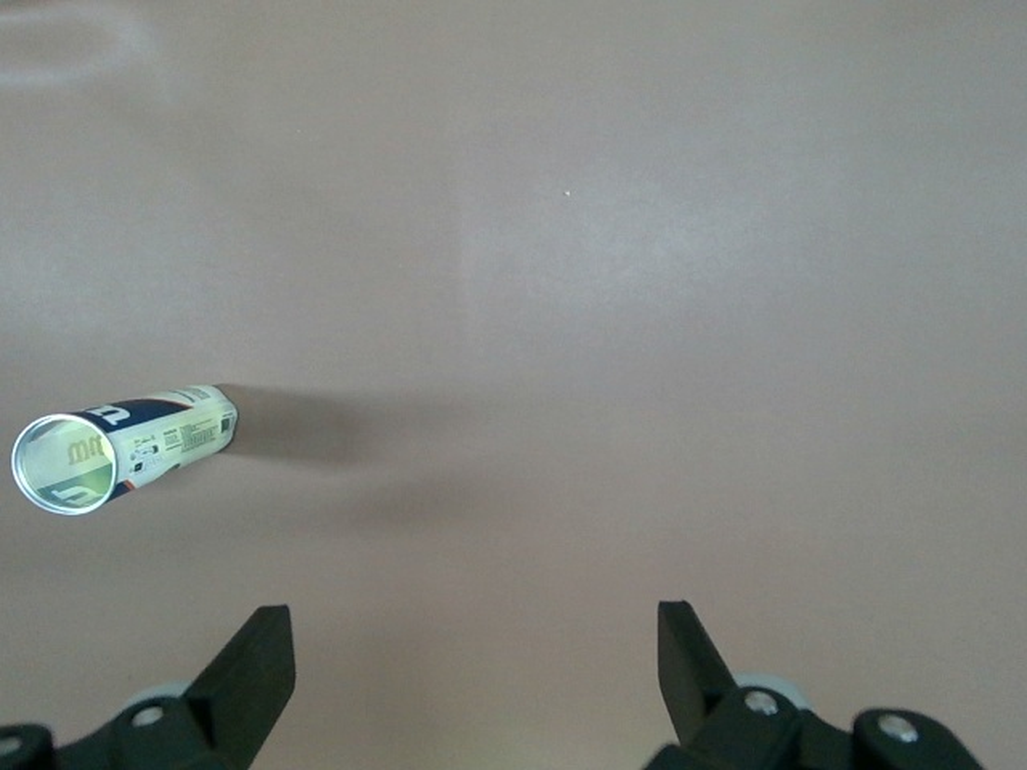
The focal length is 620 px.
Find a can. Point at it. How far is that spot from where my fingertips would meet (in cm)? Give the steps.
Where the fingertips would meet: at (476, 613), depth ≈ 16.4 cm
Can: at (125, 449), depth ≈ 46.0 cm
Forward = object depth - fingertip depth = 46.0 - 16.4 = 29.6 cm
Right of the fingertips ≈ -28.2 cm
Down from the fingertips ≈ -1.3 cm
Total distance = √(forward² + right² + down²) = √(29.6² + (-28.2)² + (-1.3)²) = 40.9 cm
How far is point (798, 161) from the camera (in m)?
0.608
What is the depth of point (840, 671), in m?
0.675
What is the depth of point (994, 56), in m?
0.591
